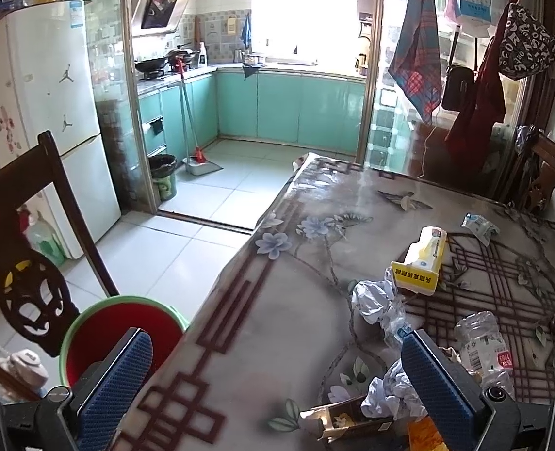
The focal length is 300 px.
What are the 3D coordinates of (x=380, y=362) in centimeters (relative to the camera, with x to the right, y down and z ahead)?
(12.7, 16.7, 32.1)

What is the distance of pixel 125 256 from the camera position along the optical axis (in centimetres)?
153.5

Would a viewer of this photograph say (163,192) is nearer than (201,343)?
No

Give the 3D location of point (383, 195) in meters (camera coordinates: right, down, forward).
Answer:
(0.241, -0.071, 0.647)

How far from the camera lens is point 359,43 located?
8.070ft

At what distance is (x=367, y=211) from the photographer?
1.933 feet

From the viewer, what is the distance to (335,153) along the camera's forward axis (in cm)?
271.2

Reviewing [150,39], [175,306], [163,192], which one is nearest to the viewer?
[175,306]

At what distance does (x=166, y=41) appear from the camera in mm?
2419

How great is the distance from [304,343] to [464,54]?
46.25 inches

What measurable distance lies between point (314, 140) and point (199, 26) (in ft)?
6.367

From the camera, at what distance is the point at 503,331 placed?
1.122 ft

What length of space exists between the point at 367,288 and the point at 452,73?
100.4 cm

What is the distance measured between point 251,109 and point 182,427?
9.202 feet

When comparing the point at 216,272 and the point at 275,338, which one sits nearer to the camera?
the point at 275,338

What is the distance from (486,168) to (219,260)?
54.61 inches

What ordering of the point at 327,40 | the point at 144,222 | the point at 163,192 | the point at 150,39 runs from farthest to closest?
the point at 327,40 → the point at 150,39 → the point at 163,192 → the point at 144,222

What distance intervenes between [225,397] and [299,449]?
100 millimetres

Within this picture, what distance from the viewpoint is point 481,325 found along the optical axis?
0.288 m

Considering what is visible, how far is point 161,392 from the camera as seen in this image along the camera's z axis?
282mm

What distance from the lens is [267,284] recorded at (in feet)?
1.392

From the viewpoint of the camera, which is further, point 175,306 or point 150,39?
point 150,39

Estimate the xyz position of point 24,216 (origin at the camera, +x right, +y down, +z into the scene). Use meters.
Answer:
(-1.497, -0.078, 1.289)
